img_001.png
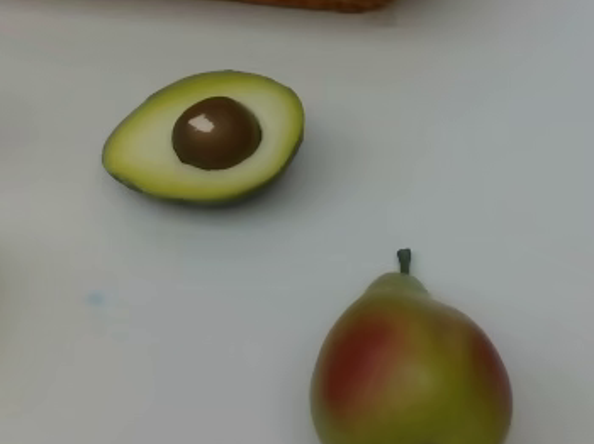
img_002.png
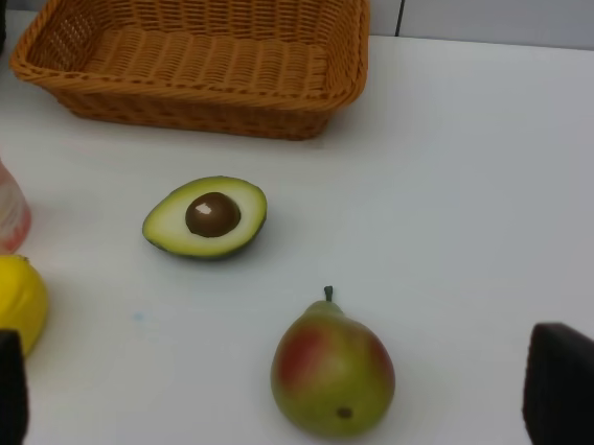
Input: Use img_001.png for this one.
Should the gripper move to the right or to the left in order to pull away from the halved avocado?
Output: right
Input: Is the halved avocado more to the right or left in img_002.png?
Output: left
